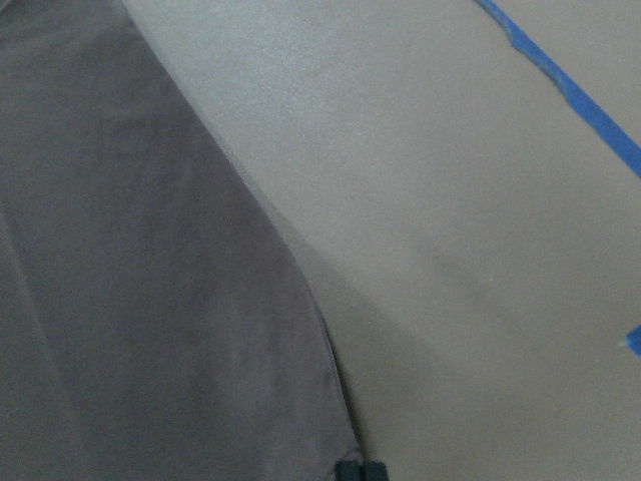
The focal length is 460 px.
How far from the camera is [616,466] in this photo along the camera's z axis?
188 millimetres

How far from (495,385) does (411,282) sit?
5.7 centimetres

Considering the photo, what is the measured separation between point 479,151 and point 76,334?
8.65 inches

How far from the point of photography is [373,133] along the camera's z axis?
0.776 feet

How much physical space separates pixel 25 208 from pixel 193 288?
0.11 m

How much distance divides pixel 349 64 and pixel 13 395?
0.790 feet

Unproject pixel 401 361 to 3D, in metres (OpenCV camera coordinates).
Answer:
(0.036, 0.055, 0.209)

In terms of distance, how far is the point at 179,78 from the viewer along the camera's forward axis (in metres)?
0.26

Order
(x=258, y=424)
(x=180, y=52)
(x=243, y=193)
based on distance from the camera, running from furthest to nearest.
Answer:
1. (x=180, y=52)
2. (x=243, y=193)
3. (x=258, y=424)

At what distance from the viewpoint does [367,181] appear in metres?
0.23

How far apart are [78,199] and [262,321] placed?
0.403 feet

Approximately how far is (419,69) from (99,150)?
0.18 meters

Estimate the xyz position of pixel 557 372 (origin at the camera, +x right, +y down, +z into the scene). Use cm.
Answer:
(10.1, 5.7, 19.9)

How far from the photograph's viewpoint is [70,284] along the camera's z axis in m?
0.24

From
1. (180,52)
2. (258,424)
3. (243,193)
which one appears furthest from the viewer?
(180,52)

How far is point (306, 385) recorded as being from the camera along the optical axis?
212 mm

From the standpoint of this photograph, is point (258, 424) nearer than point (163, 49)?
Yes

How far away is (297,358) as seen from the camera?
0.707ft

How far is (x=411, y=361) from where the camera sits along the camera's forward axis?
0.683 ft

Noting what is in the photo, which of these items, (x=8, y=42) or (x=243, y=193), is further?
(x=8, y=42)

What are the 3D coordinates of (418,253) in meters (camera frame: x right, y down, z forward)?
(0.046, 0.007, 0.219)

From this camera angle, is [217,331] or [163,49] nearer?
[217,331]

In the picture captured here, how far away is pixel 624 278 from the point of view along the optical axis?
204mm
